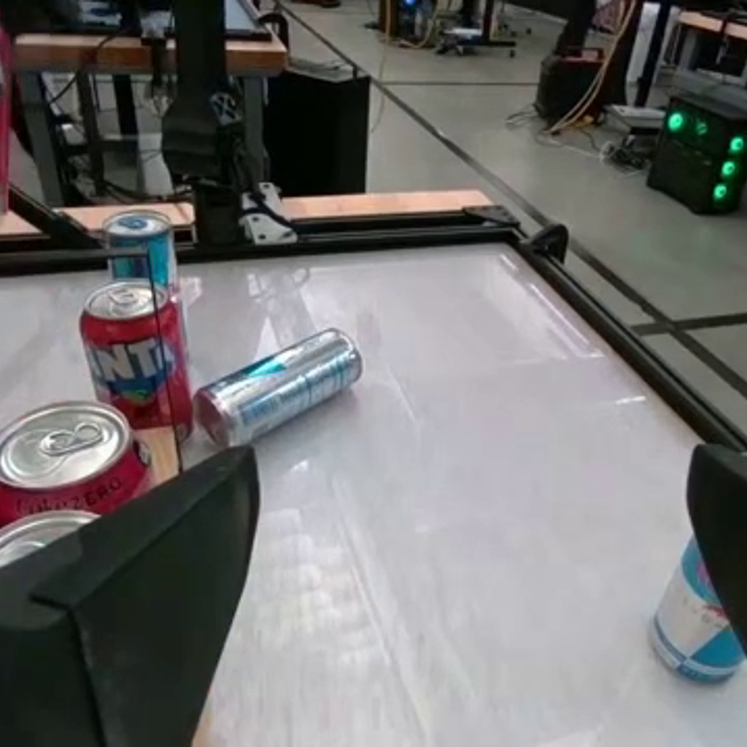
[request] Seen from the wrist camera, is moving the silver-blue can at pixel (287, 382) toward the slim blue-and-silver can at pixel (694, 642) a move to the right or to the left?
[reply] Right
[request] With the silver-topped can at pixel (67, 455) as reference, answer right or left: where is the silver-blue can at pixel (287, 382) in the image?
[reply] Right
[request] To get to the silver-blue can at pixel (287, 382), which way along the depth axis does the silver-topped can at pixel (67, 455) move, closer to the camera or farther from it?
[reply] Farther
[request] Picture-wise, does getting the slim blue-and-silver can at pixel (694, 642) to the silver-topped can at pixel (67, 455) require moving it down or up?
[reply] Up
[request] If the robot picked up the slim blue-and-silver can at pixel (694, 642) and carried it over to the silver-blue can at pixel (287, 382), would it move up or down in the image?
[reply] Up
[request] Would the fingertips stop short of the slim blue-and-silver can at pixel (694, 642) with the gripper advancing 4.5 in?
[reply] Yep
